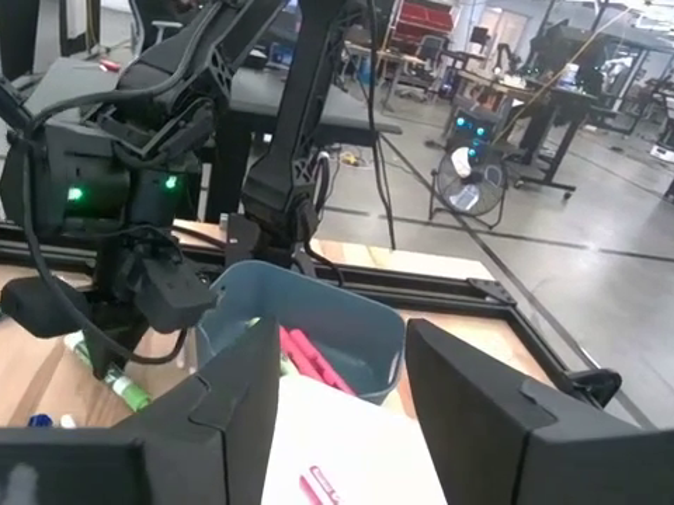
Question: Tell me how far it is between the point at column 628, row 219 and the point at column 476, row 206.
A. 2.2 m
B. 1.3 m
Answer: A

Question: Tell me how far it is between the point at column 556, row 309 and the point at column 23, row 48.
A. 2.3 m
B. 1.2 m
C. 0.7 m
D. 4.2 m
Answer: D

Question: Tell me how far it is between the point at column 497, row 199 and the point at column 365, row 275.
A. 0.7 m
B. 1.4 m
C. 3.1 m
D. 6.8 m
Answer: C

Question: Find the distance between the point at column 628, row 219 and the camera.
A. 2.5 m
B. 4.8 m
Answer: B

